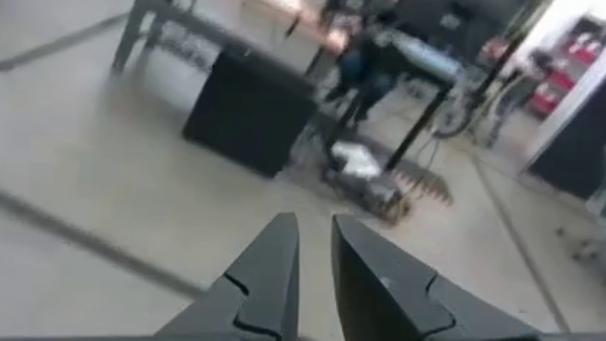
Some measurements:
Query: Let me know the depth of pixel [587, 108]. A rough figure will do. Use a full sentence.
Result: Looking through the camera, pixel [587, 108] is about 502 centimeters away.
Query: Is pixel [524, 152] in front of pixel [366, 145], as seen from the camera?
Result: no
Query: What is the depth value of pixel [502, 114]? A rough figure will do. Use a full sentence.
Result: Pixel [502, 114] appears at a camera distance of 549 centimeters.
